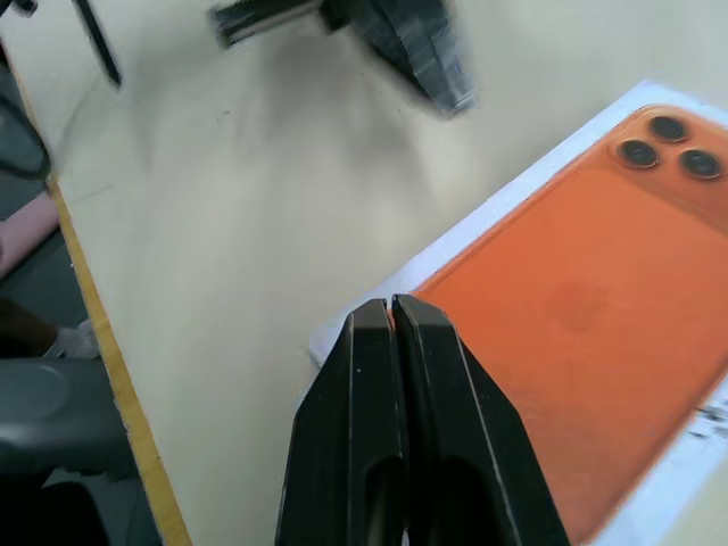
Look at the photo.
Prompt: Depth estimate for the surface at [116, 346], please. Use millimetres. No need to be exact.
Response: 190 mm

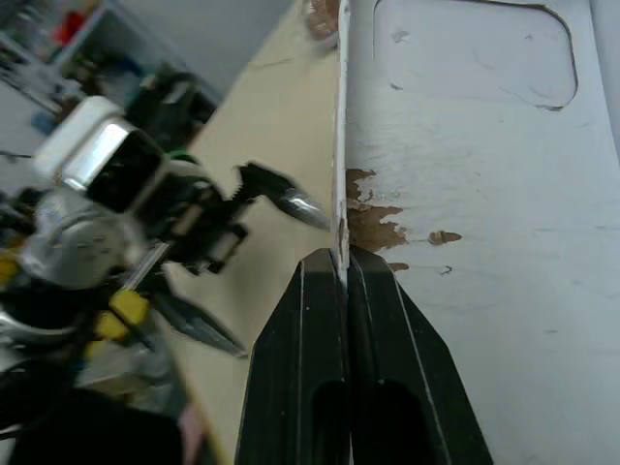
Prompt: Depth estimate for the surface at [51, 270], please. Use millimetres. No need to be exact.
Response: 262 mm

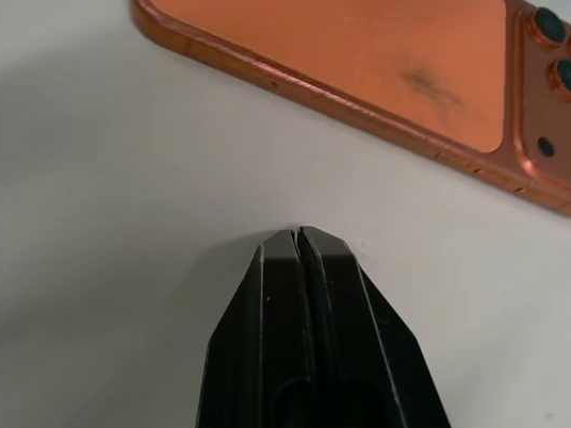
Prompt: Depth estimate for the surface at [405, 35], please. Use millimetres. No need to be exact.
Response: 126 mm

